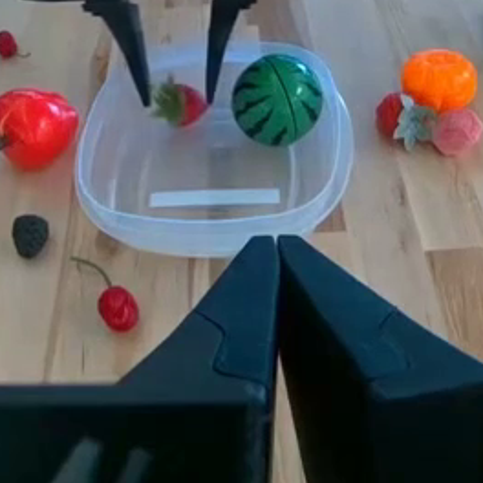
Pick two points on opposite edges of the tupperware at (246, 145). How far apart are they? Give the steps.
True size ≈ 19.2 cm
Edge pixels: (75, 180), (352, 125)
Size in pixels = √((352 - 75)² + (180 - 125)²) = 282 px
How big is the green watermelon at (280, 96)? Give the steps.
True size ≈ 6.0 cm
Edge pixels: (244, 133), (309, 68)
Size in pixels = √((309 - 244)² + (133 - 68)²) = 92 px
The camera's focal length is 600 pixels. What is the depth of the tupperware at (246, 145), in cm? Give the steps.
Distance = focal length × true size / size in pixels = 600 × 19.2 / 282 = 40.9 cm
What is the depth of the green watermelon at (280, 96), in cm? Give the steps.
Distance = focal length × true size / size in pixels = 600 × 6.0 / 92 = 39.1 cm
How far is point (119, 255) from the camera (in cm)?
38.2
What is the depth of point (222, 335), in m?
0.068
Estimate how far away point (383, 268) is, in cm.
36.0
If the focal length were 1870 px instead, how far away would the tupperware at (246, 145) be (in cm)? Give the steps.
Distance = focal length × true size / size in pixels = 1870 × 19.2 / 282 = 127.3 cm
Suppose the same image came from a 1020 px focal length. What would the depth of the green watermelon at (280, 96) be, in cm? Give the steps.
Distance = focal length × true size / size in pixels = 1020 × 6.0 / 92 = 66.5 cm
